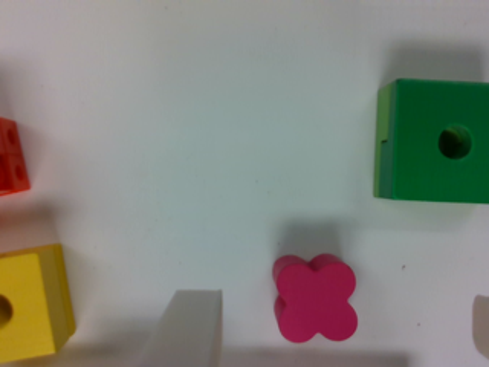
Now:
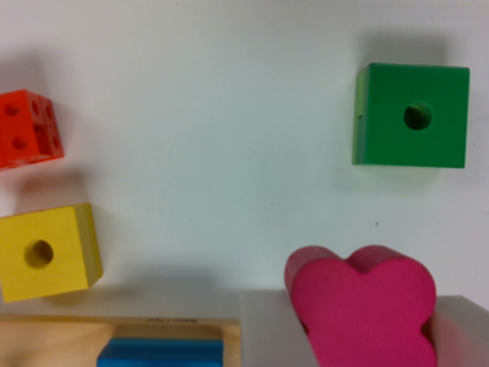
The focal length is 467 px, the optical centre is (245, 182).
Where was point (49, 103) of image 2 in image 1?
[13, 125]
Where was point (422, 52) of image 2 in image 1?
[455, 65]
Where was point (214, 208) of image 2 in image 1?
[210, 250]
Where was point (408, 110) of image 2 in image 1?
[443, 135]
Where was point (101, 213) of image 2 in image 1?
[74, 256]
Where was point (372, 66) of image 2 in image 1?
[399, 82]
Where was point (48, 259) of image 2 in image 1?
[7, 316]
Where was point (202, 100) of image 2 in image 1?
[195, 121]
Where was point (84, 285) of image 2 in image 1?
[50, 349]
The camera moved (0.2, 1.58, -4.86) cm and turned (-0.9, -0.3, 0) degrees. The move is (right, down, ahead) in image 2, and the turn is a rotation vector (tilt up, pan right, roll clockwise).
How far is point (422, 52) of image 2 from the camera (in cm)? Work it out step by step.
Match in image 1: (455, 65)
Lens distortion: small
Without the rotation = (455, 65) rotated by (0.9, 0.3, 0) degrees = (459, 57)
Parallax in x = 459 - 422 = 37 px
Pixels from centre = 459 - 245 = 214 px
Depth = (focal length * move right - pixels from centre * move ahead) / parallax = (467 * 0.2 - 214 * (-4.86)) / 37 = (93.4 - (-1040.04)) / 37 = 1133.44 / 37 = 30.6 cm
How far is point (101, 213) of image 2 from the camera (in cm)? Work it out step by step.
Match in image 1: (74, 256)
Lens distortion: small
Without the rotation = (74, 256) rotated by (0.9, 0.3, 0) degrees = (77, 248)
Parallax in y = 248 - 213 = 35 px
Pixels from centre = 248 - 182 = 66 px
Depth = (focal length * move down - pixels from centre * move ahead) / parallax = (467 * 1.58 - 66 * (-4.86)) / 35 = (737.86 - (-320.76)) / 35 = 1058.62 / 35 = 30.2 cm
